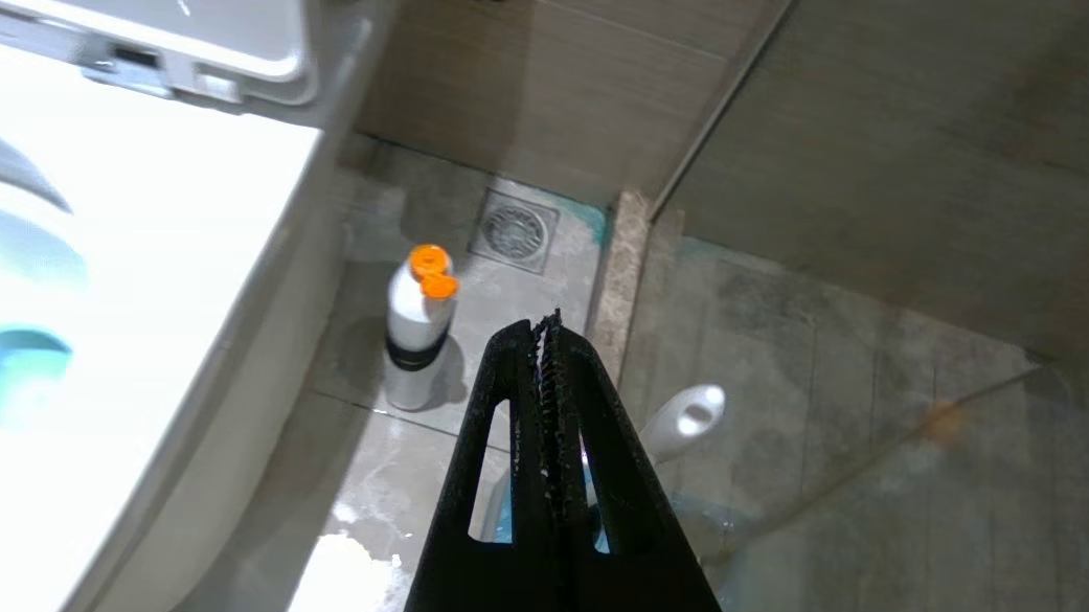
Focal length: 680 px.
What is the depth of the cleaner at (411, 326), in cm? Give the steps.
Actual size ≈ 5.5 cm
Opposite edges: (387, 323), (448, 331)
Size in pixels = √((448 − 387)² + (331 − 323)²) = 62 px
Depth = focal length × actual size / size in pixels = 680 × 5.5 / 62 = 60.3 cm
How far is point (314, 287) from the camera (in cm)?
73.7
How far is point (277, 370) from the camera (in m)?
0.695
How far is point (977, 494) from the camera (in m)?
0.812
